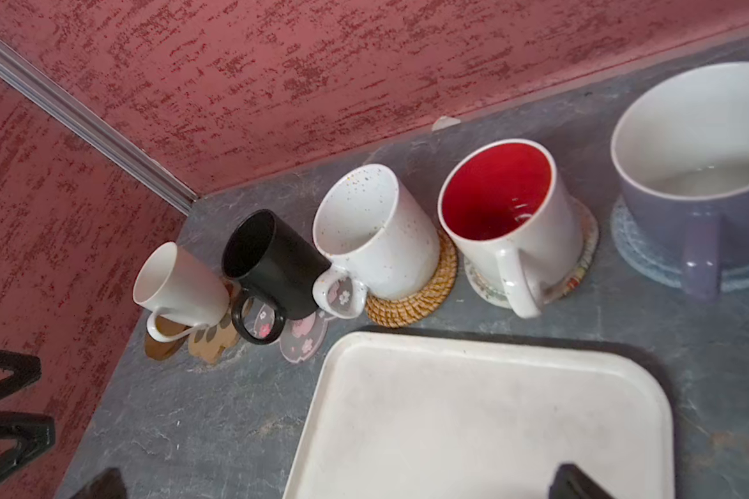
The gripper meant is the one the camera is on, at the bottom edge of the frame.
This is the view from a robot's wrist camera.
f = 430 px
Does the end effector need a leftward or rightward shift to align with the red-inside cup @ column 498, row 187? Right, I think.
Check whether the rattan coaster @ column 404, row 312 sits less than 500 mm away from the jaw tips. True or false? true
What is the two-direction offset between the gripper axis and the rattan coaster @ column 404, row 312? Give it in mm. It's 73 mm to the right and 144 mm down.
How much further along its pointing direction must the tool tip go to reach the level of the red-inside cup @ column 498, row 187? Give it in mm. Roughly 268 mm ahead of the tips.
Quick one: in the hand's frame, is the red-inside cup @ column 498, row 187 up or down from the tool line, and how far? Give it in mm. The TCP, moving up or down in the gripper frame to center on the red-inside cup @ column 498, row 187, needs to go 27 mm down.
